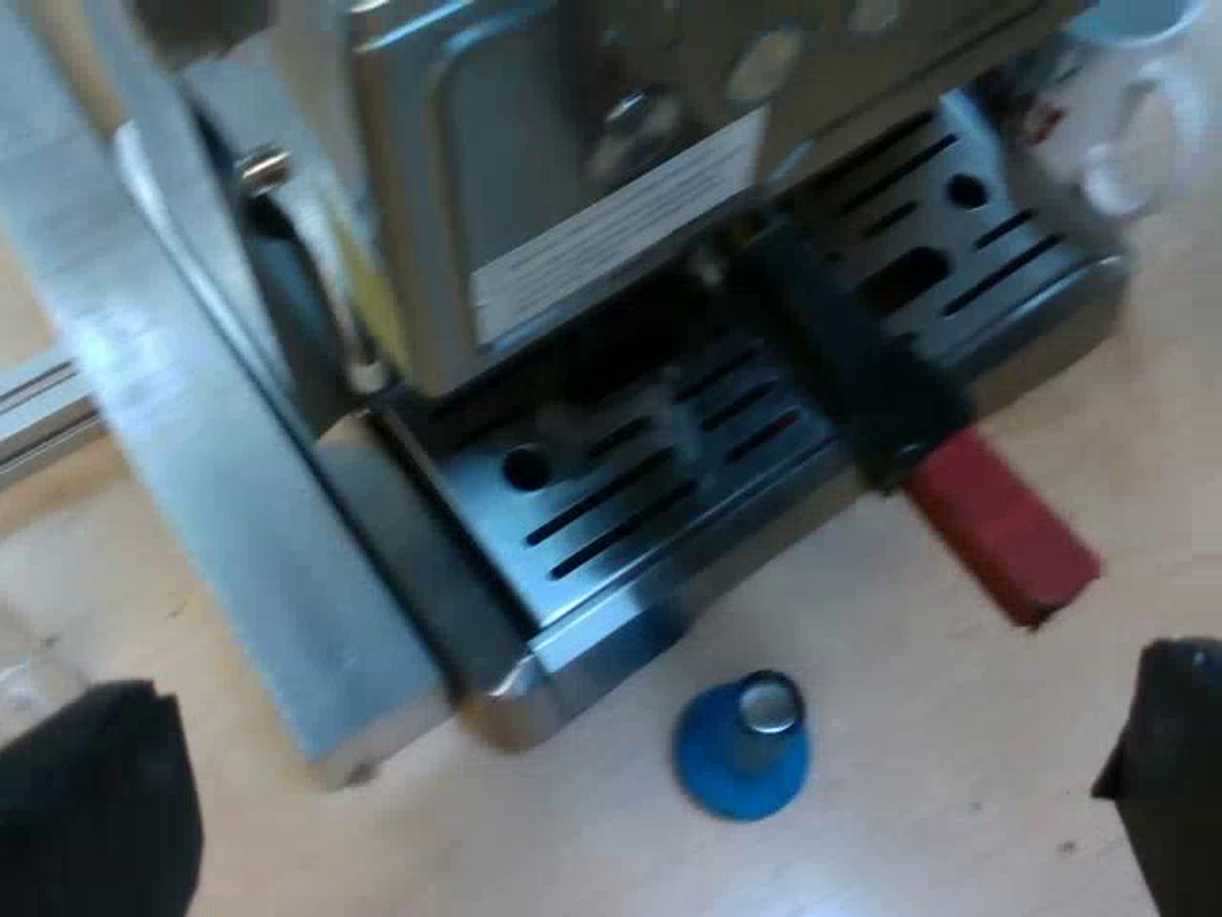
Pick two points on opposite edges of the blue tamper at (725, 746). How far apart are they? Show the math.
Actual size ~ 5.0 cm
Edge pixels: (673, 746), (808, 746)
Apparent size = 808 - 673 = 135 px
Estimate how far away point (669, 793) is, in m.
0.436
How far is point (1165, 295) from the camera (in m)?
0.537
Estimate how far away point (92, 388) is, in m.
0.445
